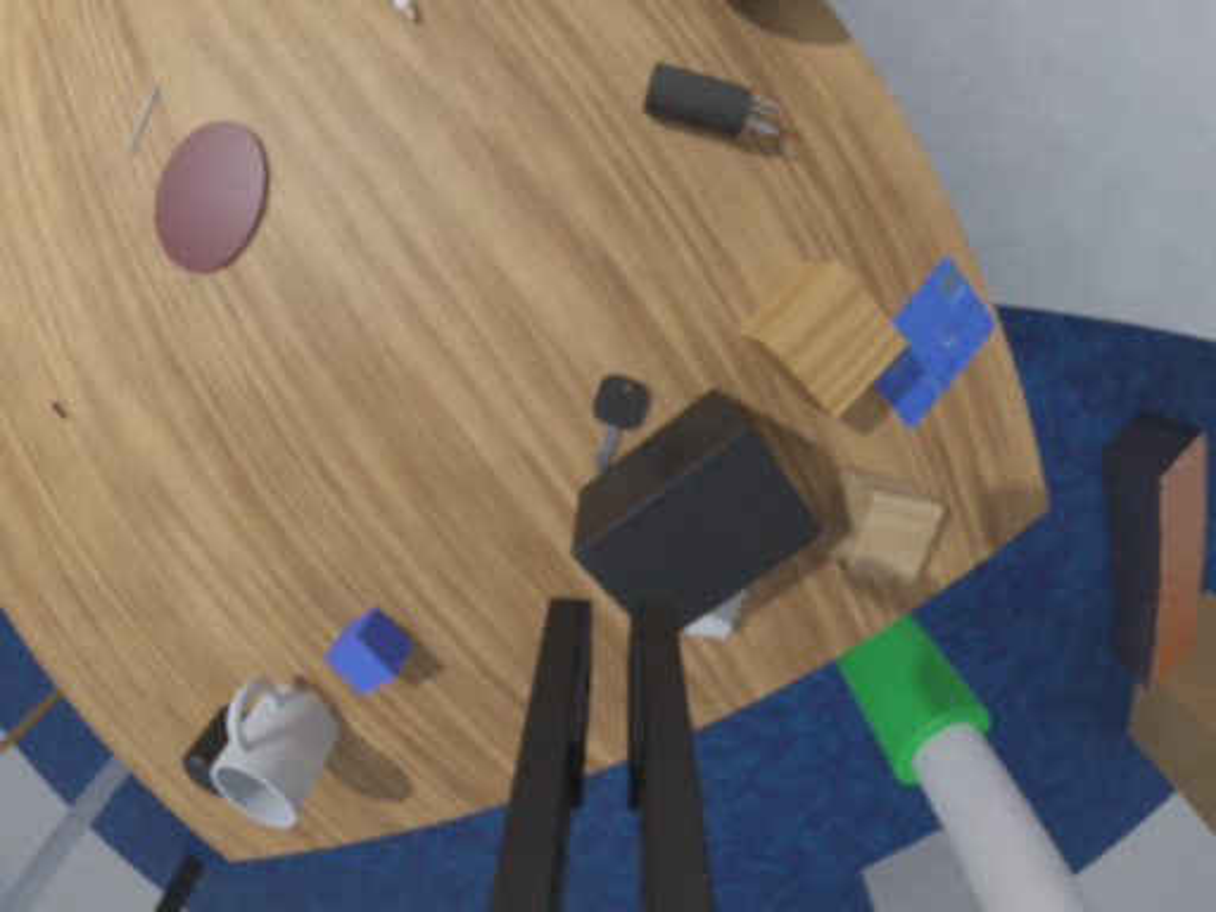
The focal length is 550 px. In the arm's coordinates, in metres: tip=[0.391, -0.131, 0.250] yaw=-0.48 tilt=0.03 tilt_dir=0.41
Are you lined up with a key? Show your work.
Key: pixel (618, 409)
Going straight down, the gripper lands at: (609, 425)
Gap right in the picture: about 0.004 m
Gap up in the picture: about 0.009 m
Picture right, in the arm's axes = (cos(yaw), sin(yaw)) = (cos(-0.48), sin(-0.48)) = (0.887, -0.462)
Picture up, in the arm's axes = (-sin(yaw), cos(yaw)) = (0.462, 0.887)
Move = gap right * picture right + gap up * picture up = 0.004 * (0.887, -0.462) + 0.009 * (0.462, 0.887) = (0.008, 0.006) m
New position = tip + move = (0.391, -0.131) + (0.008, 0.006) = (0.399, -0.125) m
Distance to move = sqrt(0.008^2 + 0.006^2) = 0.010 m
Lined up (within 0.02 m)? 0.010 < 0.02, so yes
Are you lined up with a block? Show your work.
Block: pixel (689, 514)
Going straight down, the gripper lands at: (609, 425)
Gap right in the picture: about 0.032 m
Gap up in the picture: about -0.015 m
Picture right, in the arm's axes = (cos(yaw), sin(yaw)) = (cos(-0.48), sin(-0.48)) = (0.887, -0.462)
Picture up, in the arm's axes = (-sin(yaw), cos(yaw)) = (0.462, 0.887)
Move = gap right * picture right + gap up * picture up = 0.032 * (0.887, -0.462) + (-0.015) * (0.462, 0.887) = (0.021, -0.028) m
New position = tip + move = (0.391, -0.131) + (0.021, -0.028) = (0.412, -0.159) m
Distance to move = sqrt(0.021^2 + (-0.028)^2) = 0.035 m
Lined up (within 0.02 m)? 0.035 >= 0.02, so no
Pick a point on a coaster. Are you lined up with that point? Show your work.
Coaster: pixel (210, 195)
Going straight down, the gripper lands at: (609, 425)
Gap right in the picture: about -0.233 m
Gap up in the picture: about 0.137 m
Picture right, in the arm's axes = (cos(yaw), sin(yaw)) = (cos(-0.48), sin(-0.48)) = (0.887, -0.462)
Picture up, in the arm's axes = (-sin(yaw), cos(yaw)) = (0.462, 0.887)
Move = gap right * picture right + gap up * picture up = -0.233 * (0.887, -0.462) + 0.137 * (0.462, 0.887) = (-0.143, 0.229) m
New position = tip + move = (0.391, -0.131) + (-0.143, 0.229) = (0.248, 0.098) m
Distance to move = sqrt((-0.143)^2 + 0.229^2) = 0.270 m
Lined up (within 0.02 m)? 0.270 >= 0.02, so no
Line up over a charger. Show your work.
Charger: pixel (704, 103)
Going straight down, the gripper lands at: (609, 425)
Gap right in the picture: about 0.037 m
Gap up in the picture: about 0.156 m
Picture right, in the arm's axes = (cos(yaw), sin(yaw)) = (cos(-0.48), sin(-0.48)) = (0.887, -0.462)
Picture up, in the arm's axes = (-sin(yaw), cos(yaw)) = (0.462, 0.887)
Move = gap right * picture right + gap up * picture up = 0.037 * (0.887, -0.462) + 0.156 * (0.462, 0.887) = (0.105, 0.121) m
New position = tip + move = (0.391, -0.131) + (0.105, 0.121) = (0.496, -0.010) m
Distance to move = sqrt(0.105^2 + 0.121^2) = 0.160 m
Lined up before moving (within 0.02 m)? 0.160 >= 0.02, so no
